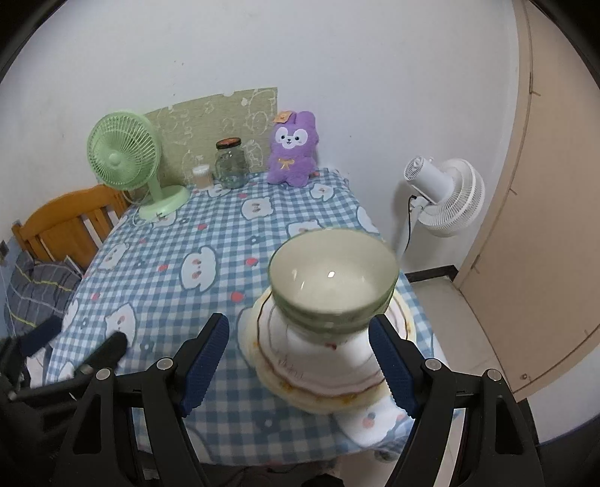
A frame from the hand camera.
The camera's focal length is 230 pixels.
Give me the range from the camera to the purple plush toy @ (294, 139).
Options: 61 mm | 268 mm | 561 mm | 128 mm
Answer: 561 mm
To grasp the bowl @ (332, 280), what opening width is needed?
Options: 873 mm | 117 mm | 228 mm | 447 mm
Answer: 117 mm
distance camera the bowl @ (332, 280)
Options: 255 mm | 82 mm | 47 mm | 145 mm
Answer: 255 mm
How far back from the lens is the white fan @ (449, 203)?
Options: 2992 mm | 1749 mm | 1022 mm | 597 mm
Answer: 597 mm
